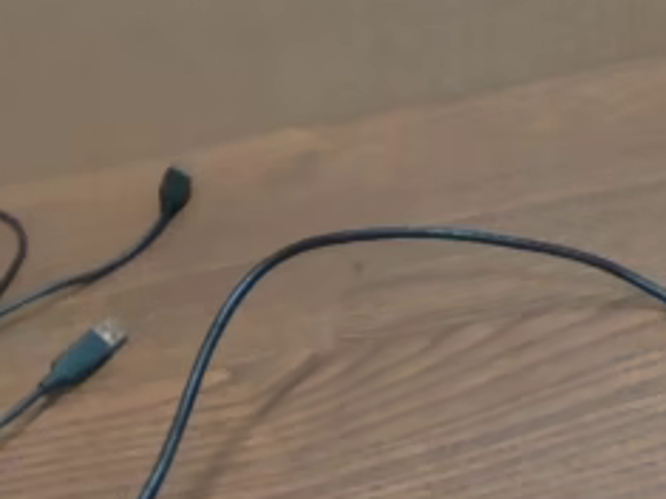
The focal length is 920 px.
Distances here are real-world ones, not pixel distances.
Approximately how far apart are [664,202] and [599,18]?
195 mm

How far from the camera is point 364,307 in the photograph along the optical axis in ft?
1.42

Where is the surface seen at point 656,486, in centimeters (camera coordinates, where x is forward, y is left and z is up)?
(30.2, -10.9, -8.0)

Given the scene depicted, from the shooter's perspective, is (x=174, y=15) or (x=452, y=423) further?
(x=174, y=15)

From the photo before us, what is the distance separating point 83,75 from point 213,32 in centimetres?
9.2

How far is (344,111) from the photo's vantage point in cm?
63.1

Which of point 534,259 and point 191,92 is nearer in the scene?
point 534,259

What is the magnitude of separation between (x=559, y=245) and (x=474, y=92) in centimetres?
20.3

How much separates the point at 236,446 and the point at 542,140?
26.8 centimetres

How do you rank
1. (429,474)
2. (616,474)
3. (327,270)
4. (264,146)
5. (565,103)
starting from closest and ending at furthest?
1. (616,474)
2. (429,474)
3. (327,270)
4. (565,103)
5. (264,146)

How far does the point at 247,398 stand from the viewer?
0.40 m

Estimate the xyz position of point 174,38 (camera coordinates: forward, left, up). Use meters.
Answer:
(0.610, 0.101, 0.137)

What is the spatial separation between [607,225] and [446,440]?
6.16 inches

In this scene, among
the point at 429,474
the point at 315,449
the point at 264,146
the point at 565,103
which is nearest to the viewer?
the point at 429,474

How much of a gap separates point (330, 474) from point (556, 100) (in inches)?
12.69

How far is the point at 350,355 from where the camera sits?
0.40 m

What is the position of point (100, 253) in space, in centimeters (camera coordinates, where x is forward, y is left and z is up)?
(54.0, 13.0, -0.2)

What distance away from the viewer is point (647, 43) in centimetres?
59.8

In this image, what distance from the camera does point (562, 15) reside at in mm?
590

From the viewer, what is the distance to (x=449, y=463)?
1.100ft

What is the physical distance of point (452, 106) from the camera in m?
0.60

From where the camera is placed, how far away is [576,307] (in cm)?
39.3

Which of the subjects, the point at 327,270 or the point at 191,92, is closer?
the point at 327,270
